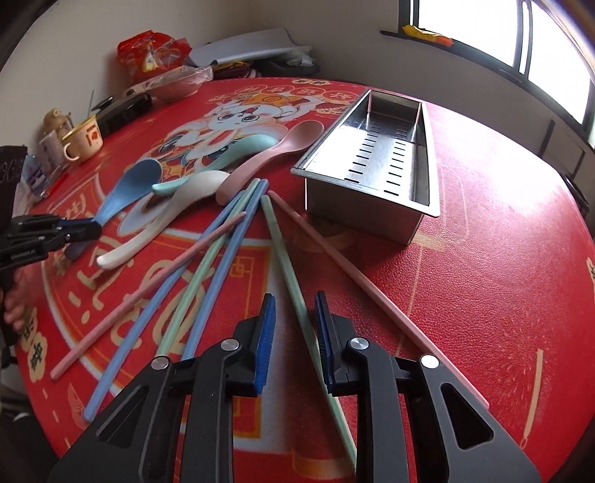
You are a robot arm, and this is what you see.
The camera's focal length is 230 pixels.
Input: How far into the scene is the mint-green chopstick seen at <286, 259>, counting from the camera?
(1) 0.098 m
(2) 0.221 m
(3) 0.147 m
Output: (3)
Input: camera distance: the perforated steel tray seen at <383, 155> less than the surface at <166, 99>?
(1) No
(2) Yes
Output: (2)
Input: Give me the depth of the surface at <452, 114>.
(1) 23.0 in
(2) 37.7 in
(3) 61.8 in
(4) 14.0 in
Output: (4)
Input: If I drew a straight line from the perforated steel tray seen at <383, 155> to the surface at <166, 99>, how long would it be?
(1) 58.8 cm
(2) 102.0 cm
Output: (1)
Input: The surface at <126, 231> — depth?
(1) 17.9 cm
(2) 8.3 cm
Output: (1)
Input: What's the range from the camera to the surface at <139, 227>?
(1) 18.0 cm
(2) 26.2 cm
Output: (1)
